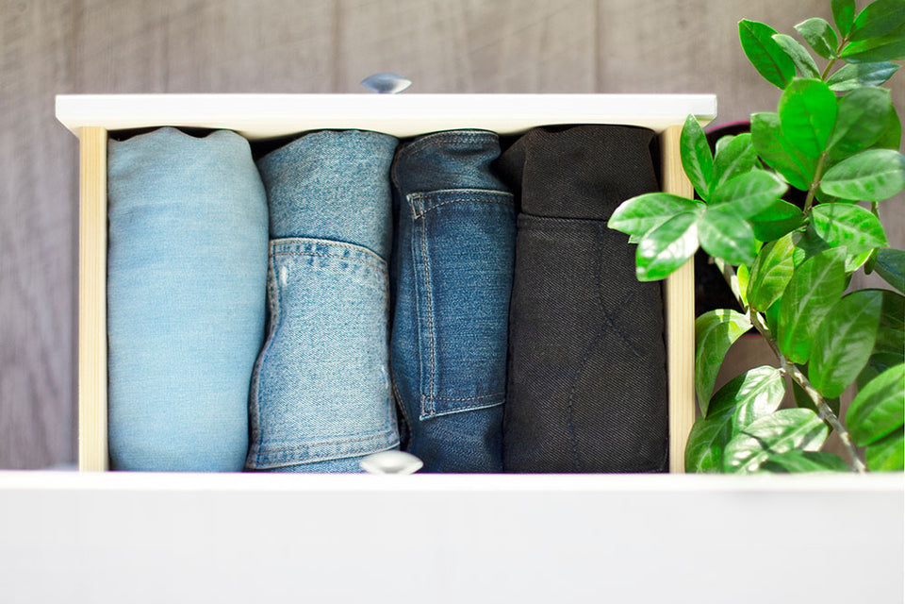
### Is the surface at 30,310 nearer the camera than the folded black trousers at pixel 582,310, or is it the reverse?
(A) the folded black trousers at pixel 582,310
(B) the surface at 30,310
A

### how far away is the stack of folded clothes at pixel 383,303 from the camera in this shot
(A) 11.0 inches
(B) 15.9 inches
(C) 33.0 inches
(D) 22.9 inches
D

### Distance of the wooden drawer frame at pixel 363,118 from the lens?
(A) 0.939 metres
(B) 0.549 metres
B

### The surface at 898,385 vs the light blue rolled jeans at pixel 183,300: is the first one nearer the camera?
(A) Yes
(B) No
A

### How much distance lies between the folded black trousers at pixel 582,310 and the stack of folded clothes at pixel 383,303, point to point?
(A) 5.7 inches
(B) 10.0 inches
A

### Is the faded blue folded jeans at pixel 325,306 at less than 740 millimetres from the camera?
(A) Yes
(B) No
A

